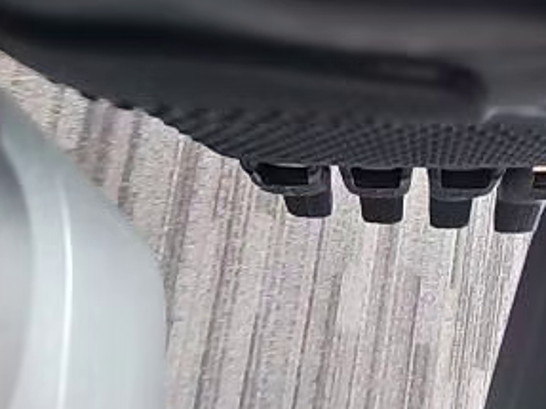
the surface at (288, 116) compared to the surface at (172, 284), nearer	surface at (288, 116)
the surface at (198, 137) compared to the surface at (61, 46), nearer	surface at (61, 46)
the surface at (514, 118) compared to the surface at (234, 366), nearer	surface at (514, 118)
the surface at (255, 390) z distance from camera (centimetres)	60
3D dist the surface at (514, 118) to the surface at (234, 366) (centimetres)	58
